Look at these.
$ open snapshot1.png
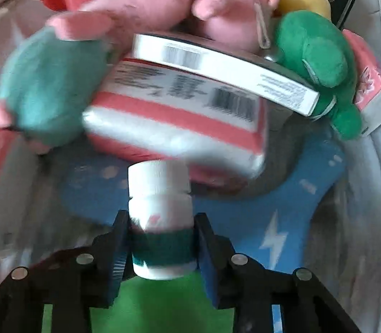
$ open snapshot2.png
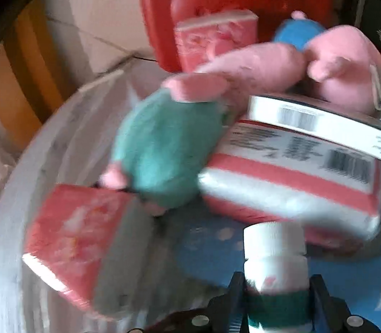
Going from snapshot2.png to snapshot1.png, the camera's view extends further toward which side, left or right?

Right

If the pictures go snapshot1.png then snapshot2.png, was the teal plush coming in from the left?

Yes

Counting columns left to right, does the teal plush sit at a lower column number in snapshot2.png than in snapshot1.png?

No

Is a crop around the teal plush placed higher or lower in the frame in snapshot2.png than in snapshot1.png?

Lower

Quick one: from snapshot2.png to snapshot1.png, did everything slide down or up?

Up

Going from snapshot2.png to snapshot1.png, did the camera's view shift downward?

Yes

